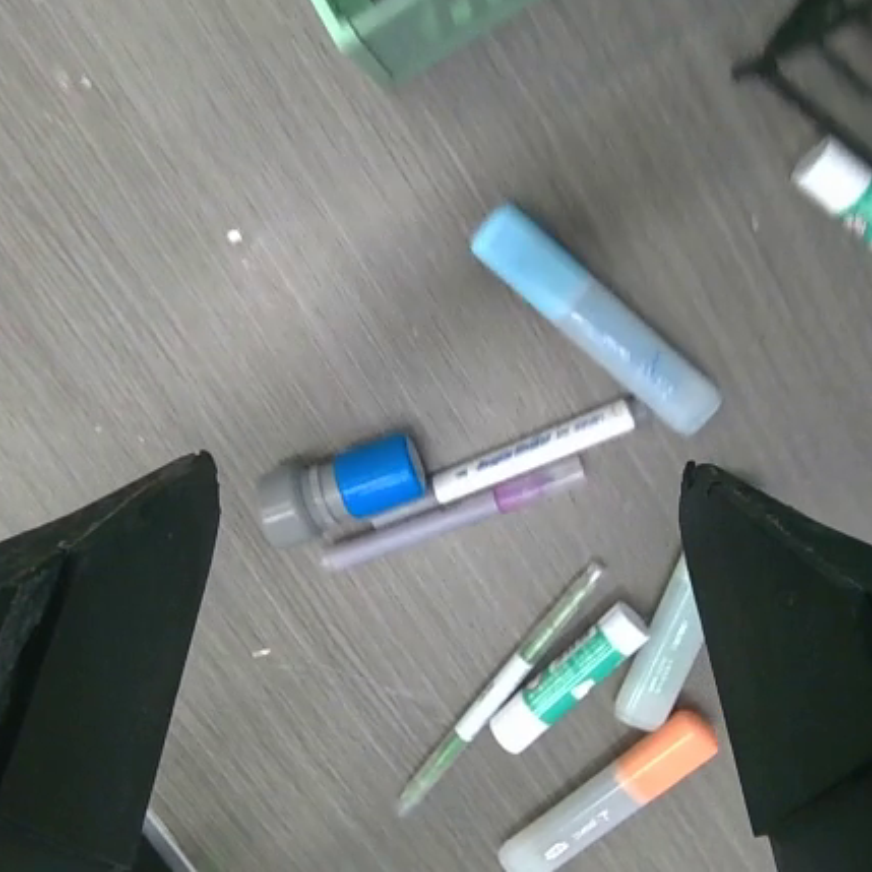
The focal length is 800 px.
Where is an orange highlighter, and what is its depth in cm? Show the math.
Pixel: (663, 759)
Edge pixels: (592, 778), (624, 820)
Span in pixels = √((624 − 592)² + (820 − 778)²) = 53 px
Actual span ≈ 2.3 cm
Distance = focal length × actual span ÷ span in pixels = 800 × 2.3 ÷ 53 = 34.7 cm
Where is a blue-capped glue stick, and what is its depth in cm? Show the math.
Pixel: (509, 242)
Edge pixels: (486, 222), (707, 420)
Span in pixels = √((707 − 486)² + (420 − 222)²) = 297 px
Actual span ≈ 11.7 cm
Distance = focal length × actual span ÷ span in pixels = 800 × 11.7 ÷ 297 = 31.5 cm
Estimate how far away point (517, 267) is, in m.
0.30
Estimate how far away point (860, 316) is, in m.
0.32
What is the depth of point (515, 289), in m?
0.31
